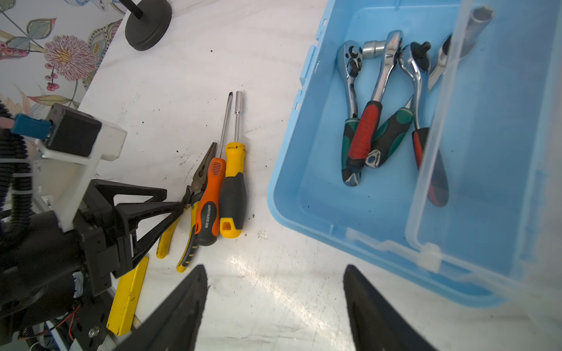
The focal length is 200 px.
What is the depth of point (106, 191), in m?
0.220
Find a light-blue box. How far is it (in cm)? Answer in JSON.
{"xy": [292, 170], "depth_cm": 19.1}
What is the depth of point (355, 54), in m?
0.218
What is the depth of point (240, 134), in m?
0.275
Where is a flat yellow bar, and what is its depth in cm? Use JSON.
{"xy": [127, 300], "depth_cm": 26.5}
